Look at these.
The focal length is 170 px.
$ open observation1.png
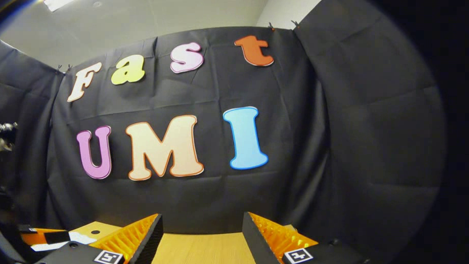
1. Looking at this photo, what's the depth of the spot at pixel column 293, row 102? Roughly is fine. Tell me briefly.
Roughly 764 mm from the viewpoint.
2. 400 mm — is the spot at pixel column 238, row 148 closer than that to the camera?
No
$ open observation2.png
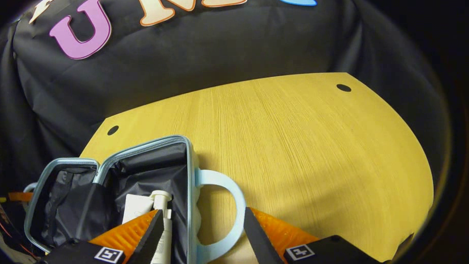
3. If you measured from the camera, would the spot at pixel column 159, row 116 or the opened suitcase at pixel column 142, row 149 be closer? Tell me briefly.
The opened suitcase at pixel column 142, row 149, I think.
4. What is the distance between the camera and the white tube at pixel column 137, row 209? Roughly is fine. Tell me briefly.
218 mm or so.
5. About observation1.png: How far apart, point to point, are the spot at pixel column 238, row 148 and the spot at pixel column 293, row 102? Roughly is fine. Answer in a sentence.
It's about 374 mm.
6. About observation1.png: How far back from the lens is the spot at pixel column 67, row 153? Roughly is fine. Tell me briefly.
Close to 603 mm.
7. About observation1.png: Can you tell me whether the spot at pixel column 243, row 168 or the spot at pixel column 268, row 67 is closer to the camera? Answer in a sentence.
That's the spot at pixel column 243, row 168.
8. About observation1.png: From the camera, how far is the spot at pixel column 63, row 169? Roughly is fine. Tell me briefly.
Close to 578 mm.
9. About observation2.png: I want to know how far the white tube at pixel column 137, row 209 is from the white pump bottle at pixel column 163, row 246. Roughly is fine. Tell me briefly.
Best guess: 97 mm.
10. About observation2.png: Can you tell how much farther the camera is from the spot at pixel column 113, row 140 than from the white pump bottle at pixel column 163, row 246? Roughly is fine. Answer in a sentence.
It's 301 mm farther away.
